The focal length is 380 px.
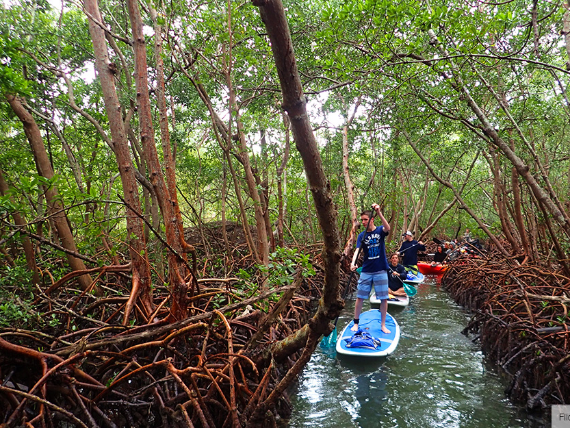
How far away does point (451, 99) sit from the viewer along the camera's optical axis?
570 cm

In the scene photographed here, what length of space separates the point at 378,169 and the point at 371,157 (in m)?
1.88

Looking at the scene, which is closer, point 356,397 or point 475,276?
point 356,397

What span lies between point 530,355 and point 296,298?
10.3ft

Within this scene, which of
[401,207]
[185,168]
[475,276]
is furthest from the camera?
[401,207]

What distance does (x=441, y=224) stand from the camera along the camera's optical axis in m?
23.6

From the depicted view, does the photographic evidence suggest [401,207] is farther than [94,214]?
Yes

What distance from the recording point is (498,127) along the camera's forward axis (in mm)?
6860

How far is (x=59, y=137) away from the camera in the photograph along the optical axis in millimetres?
6232

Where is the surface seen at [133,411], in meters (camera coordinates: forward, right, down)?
(3.21, -1.30, 1.69)

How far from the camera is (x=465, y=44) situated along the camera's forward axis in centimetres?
398

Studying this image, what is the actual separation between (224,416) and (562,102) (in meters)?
10.5

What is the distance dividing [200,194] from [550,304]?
993 cm

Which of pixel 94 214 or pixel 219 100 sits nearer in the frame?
pixel 94 214

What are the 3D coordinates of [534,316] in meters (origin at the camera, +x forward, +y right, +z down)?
(4.97, 3.25, 1.33)

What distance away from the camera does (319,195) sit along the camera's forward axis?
5.41 feet

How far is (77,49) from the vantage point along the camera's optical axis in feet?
23.0

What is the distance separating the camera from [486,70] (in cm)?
540

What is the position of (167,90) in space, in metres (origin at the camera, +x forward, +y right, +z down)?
(7.79, -2.44, -2.57)

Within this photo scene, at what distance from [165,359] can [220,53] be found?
4.91 meters

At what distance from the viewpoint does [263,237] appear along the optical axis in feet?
20.2

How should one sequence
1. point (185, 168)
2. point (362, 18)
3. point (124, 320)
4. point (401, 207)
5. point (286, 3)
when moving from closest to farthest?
point (124, 320), point (362, 18), point (286, 3), point (185, 168), point (401, 207)

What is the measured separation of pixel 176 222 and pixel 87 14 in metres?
2.42
